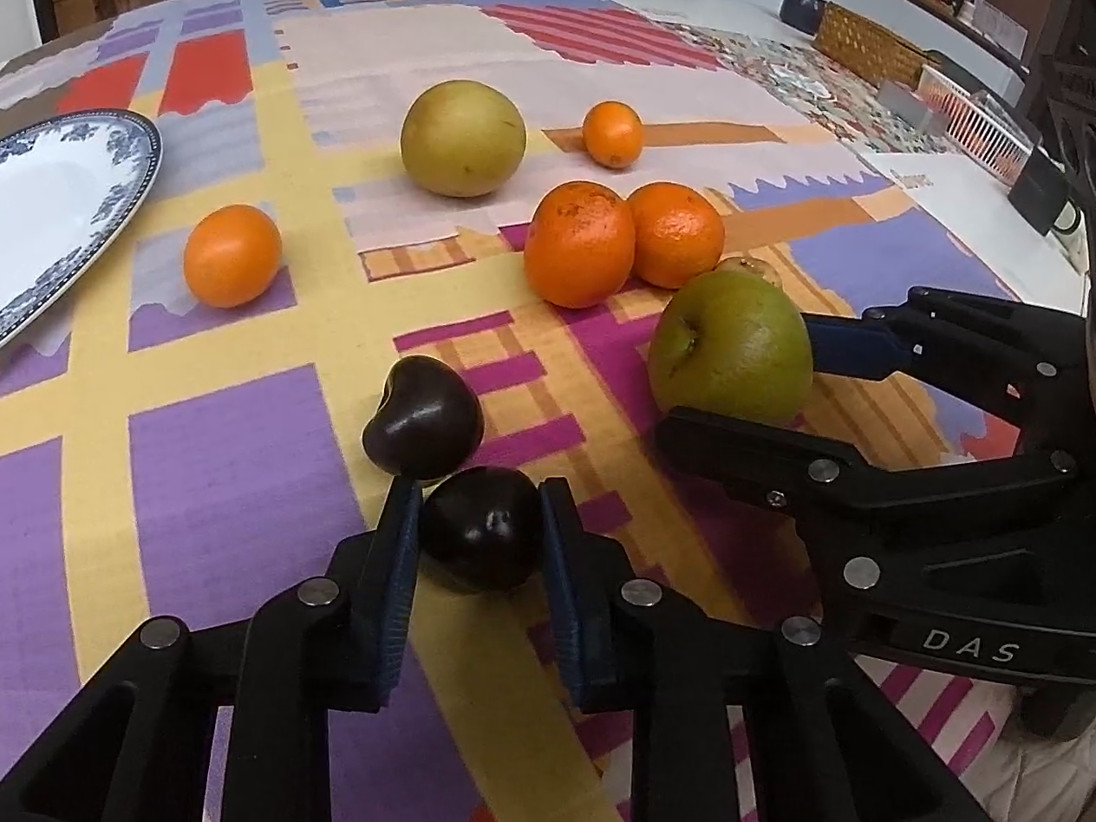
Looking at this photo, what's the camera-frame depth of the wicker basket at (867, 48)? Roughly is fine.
about 56 centimetres

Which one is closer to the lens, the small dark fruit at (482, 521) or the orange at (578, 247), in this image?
the small dark fruit

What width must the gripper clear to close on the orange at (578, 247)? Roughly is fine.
about 3 centimetres

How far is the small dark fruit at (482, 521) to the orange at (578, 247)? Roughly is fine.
about 9 centimetres

